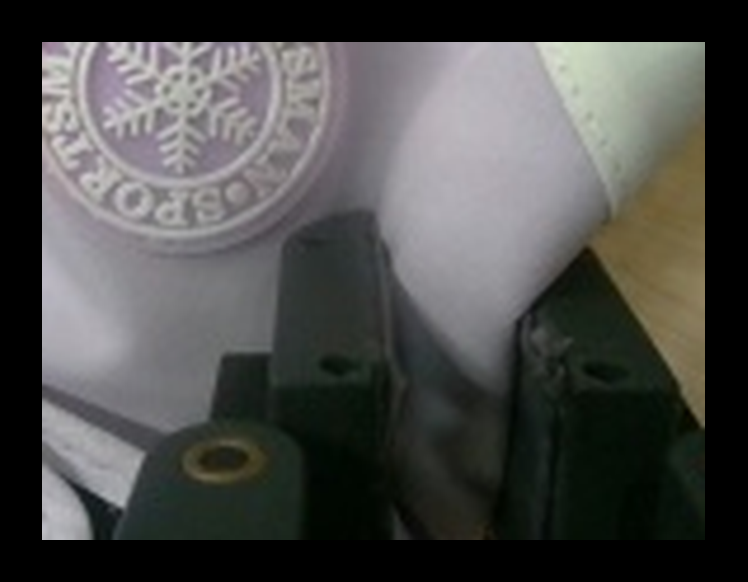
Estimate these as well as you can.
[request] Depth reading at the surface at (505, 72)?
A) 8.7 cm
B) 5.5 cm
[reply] A
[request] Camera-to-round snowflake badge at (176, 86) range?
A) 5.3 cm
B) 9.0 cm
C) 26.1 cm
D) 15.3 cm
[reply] B
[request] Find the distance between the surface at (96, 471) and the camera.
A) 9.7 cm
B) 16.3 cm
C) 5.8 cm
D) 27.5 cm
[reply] A
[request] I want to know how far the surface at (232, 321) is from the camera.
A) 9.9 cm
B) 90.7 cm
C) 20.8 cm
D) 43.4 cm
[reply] A
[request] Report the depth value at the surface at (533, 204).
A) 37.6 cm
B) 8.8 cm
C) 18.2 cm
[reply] B
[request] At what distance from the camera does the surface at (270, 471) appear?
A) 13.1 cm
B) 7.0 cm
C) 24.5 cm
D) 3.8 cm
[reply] B
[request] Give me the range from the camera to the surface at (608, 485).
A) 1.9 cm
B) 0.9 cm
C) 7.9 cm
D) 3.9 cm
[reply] C
